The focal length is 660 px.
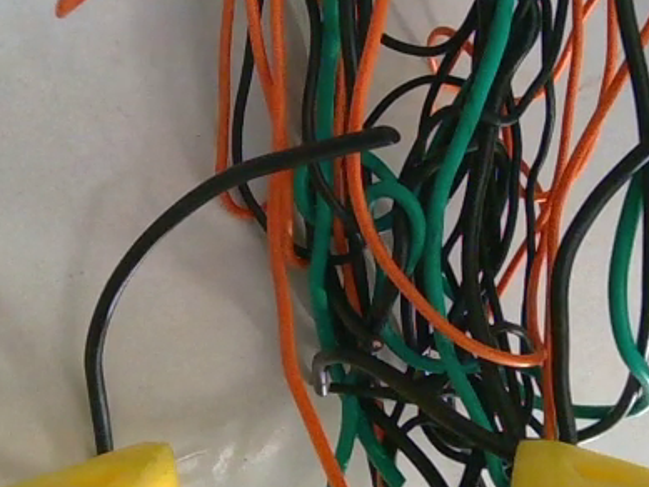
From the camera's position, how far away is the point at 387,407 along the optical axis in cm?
12.8

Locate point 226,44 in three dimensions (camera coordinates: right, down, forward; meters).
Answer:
(-0.017, -0.035, 0.116)

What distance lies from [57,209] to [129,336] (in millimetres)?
24

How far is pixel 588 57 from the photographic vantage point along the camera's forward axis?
18.4cm

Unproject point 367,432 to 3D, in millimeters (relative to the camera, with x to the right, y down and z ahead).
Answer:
(8, 35, 121)

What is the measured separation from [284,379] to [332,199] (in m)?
0.04

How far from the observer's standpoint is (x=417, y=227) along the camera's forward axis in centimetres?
10.5

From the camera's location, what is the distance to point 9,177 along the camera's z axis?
99 millimetres

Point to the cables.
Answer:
[451,215]

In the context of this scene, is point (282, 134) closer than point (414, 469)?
Yes

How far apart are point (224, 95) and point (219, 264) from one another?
0.03m

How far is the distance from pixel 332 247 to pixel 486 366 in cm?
3.4

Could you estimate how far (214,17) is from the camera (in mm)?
117

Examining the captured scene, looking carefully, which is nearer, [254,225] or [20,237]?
[20,237]

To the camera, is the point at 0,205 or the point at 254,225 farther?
the point at 254,225

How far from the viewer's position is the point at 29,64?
10.0cm

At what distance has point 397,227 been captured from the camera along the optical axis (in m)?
0.11

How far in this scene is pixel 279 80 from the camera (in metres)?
0.10
